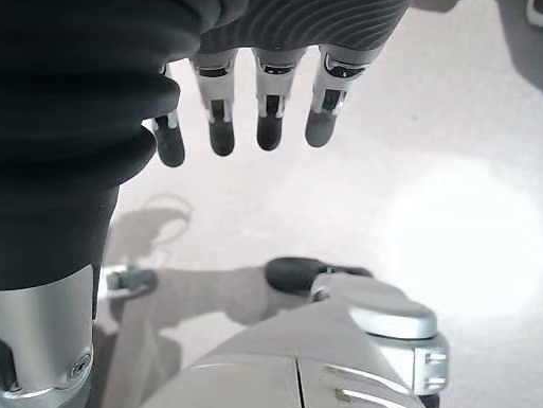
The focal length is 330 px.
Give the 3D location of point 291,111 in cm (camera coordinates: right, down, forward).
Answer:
(3.8, -17.7, 62.7)

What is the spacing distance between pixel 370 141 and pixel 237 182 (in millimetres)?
257

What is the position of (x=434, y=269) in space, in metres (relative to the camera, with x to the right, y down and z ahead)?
(0.266, 0.108, 0.560)

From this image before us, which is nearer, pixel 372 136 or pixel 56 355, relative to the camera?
pixel 56 355

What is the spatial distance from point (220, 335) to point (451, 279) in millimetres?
409

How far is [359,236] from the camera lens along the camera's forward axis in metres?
0.585

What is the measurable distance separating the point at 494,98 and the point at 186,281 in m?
0.632

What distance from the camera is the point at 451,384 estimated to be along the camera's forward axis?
54.3cm

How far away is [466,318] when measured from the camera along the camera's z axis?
1.793 feet

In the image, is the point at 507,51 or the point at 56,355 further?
the point at 507,51

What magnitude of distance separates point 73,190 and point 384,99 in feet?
2.055

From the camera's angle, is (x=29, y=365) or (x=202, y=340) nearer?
(x=29, y=365)

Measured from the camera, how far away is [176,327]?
626 mm

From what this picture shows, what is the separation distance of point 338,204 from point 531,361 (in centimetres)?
36.9

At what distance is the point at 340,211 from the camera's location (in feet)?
1.951

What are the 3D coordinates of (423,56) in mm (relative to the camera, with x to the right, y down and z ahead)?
(267, -260, 591)

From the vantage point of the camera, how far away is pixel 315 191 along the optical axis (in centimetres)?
60.6

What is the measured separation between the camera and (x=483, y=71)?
0.572 metres

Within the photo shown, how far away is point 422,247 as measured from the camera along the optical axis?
1.854ft

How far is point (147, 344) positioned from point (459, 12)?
2.748ft

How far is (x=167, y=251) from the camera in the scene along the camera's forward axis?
2.108 ft
